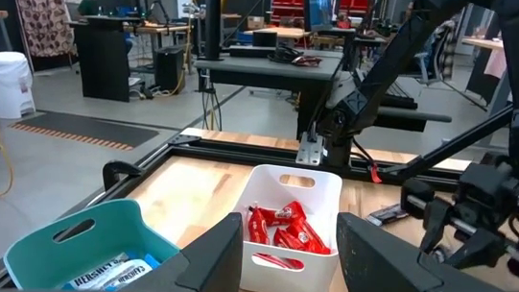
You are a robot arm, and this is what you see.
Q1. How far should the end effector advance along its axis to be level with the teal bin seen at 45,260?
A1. ~192 mm

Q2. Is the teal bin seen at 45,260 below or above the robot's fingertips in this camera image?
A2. below

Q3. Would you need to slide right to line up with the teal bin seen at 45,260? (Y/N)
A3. N

